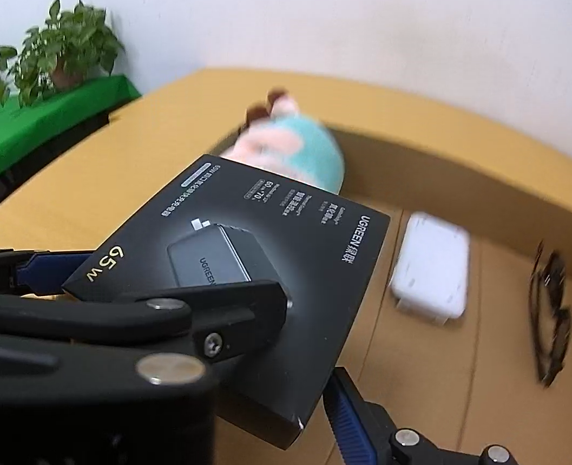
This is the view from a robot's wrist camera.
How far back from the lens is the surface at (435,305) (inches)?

Estimated at 9 inches.

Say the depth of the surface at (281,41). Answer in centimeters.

The camera is 79 centimeters from the surface at (281,41).

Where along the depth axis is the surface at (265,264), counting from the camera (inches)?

It's about 5 inches away.

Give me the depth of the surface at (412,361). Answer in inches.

Around 9 inches.

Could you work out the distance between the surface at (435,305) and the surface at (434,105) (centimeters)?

Best guess: 63 centimeters.

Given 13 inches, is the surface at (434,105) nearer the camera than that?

No

